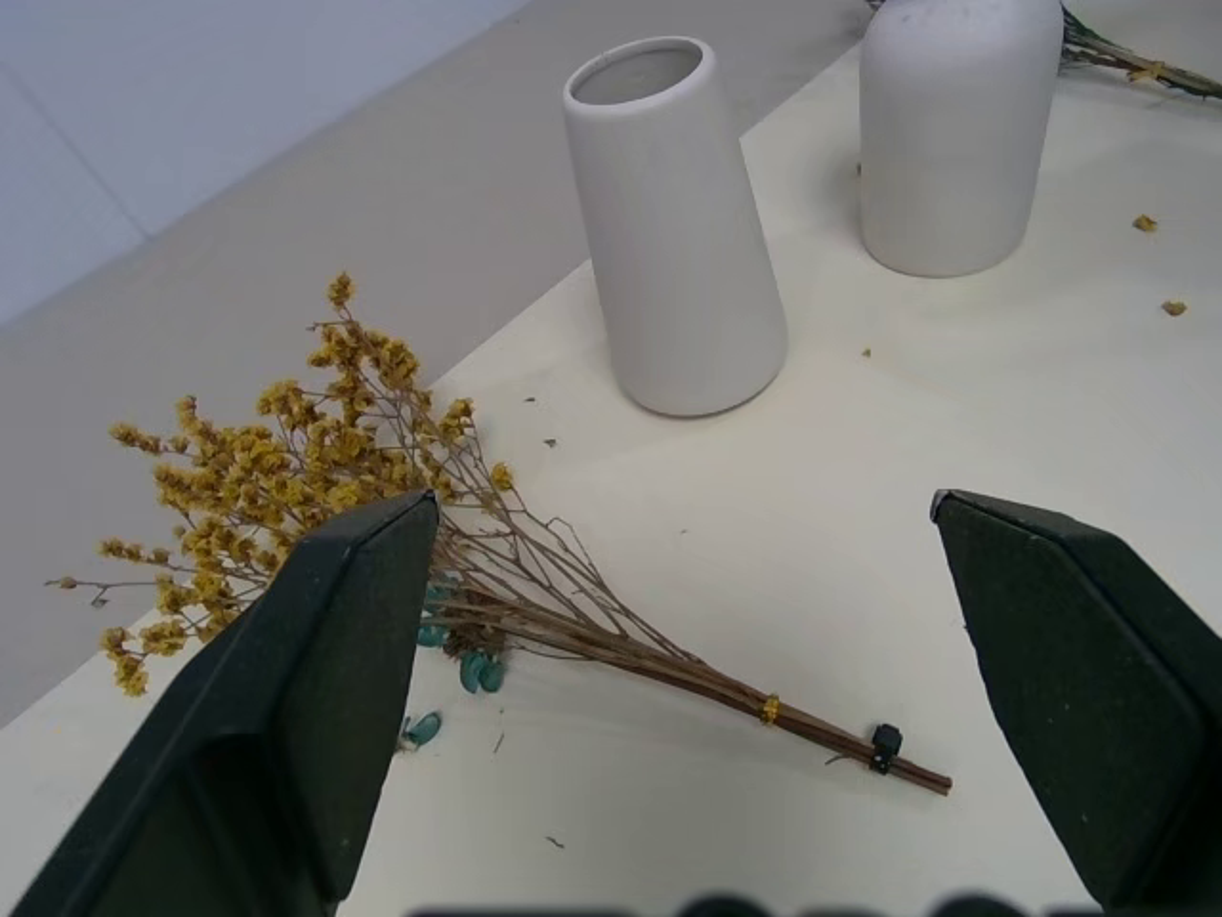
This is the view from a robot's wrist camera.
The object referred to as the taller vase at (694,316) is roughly 14.8 centimetres long.
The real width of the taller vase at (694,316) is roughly 6.6 centimetres.
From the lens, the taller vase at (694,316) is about 30.0 centimetres away.
